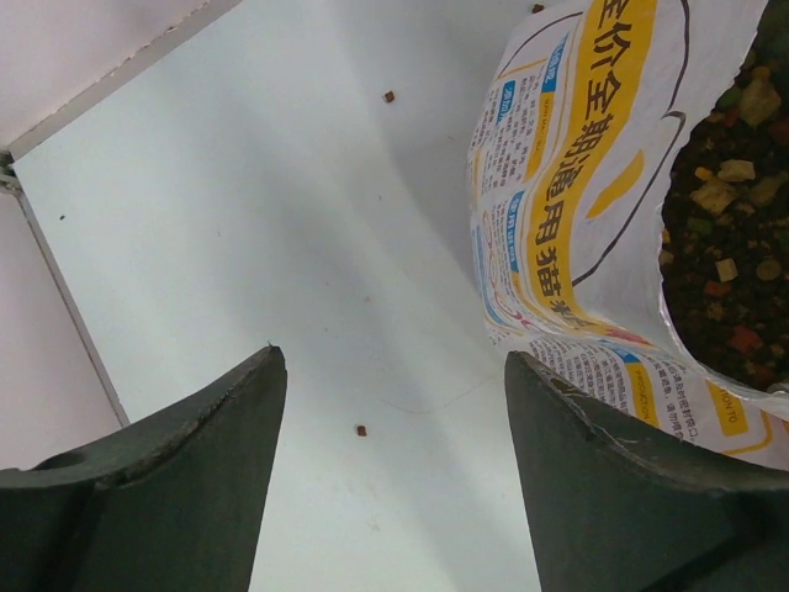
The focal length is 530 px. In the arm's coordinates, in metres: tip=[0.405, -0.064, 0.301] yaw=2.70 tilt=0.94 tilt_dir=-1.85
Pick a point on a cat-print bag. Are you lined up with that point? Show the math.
Cat-print bag: at (772, 247)
Going straight down, the gripper lands at: (470, 332)
Offset right in the image ≈ 0.172 m
Offset up in the image ≈ 0.049 m
Image right, in the arm's axes = (cos(yaw), sin(yaw)) = (cos(2.70), sin(2.70)) = (-0.904, 0.427)
Image up, in the arm's axes = (-sin(yaw), cos(yaw)) = (-0.427, -0.904)
Move = offset right × image right + offset up × image up = 0.172 × (-0.904, 0.427) + 0.049 × (-0.427, -0.904) = (-0.176, 0.029) m
New position = tip + move = (0.405, -0.064) + (-0.176, 0.029) = (0.229, -0.035) m
Length of the move = √((-0.176)² + 0.029²) = 0.178 m
Lined up (within 0.02 m)? 0.178 ≥ 0.02, so no
